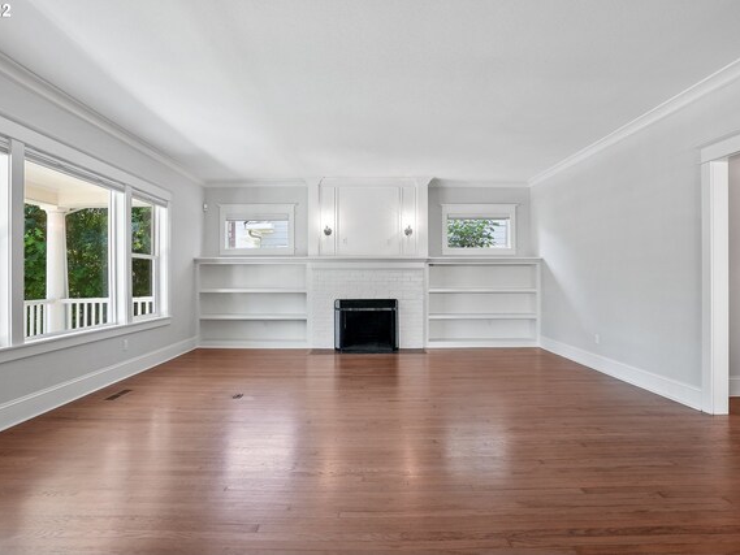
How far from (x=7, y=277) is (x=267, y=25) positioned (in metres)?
2.62

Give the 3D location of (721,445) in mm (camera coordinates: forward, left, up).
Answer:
(2542, -2308, -1102)

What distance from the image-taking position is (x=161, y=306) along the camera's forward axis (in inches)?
205

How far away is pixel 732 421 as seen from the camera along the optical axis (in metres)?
2.94

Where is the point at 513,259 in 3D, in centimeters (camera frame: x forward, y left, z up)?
(606, -225, 29)

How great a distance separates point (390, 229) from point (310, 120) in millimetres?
2613

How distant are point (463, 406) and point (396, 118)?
2777 mm

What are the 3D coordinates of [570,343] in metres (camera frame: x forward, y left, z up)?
(5.32, -2.76, -0.91)

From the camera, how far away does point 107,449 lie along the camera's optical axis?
249 cm

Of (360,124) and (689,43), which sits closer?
(689,43)

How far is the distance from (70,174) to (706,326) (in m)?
5.67

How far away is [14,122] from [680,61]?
16.2 feet

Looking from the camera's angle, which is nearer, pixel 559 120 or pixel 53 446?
pixel 53 446

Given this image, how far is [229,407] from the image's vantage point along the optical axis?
3319 mm

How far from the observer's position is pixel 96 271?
424cm

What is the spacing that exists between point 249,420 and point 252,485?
40.0 inches

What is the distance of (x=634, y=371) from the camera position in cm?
402

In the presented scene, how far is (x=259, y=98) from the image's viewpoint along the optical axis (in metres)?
3.35

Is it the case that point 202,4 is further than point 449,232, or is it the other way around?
point 449,232

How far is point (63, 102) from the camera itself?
3280 mm

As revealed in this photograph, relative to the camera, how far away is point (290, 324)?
6.35 m

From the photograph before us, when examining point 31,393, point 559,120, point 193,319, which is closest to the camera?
point 31,393

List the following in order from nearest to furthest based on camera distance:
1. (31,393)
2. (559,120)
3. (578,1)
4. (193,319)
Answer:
(578,1), (31,393), (559,120), (193,319)
